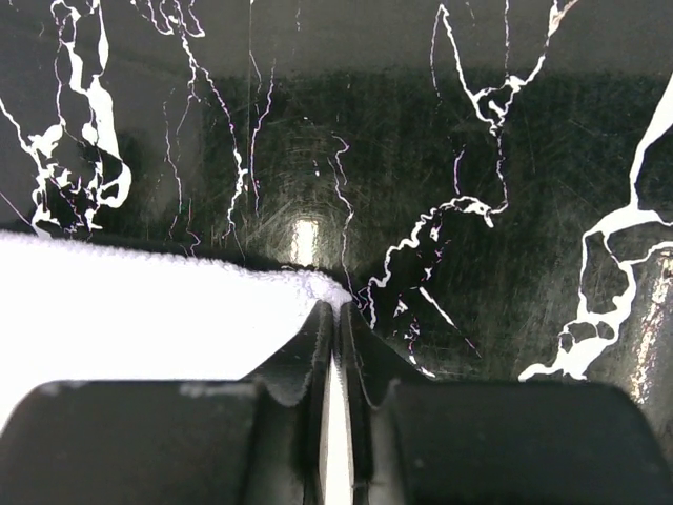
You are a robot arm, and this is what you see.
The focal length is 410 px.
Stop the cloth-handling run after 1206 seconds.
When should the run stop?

After 1206 seconds

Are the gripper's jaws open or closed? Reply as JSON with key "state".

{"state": "closed"}

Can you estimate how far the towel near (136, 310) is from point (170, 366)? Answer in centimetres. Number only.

2.8

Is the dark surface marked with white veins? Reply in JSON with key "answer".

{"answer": "yes"}

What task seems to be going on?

Picking up or folding a cloth

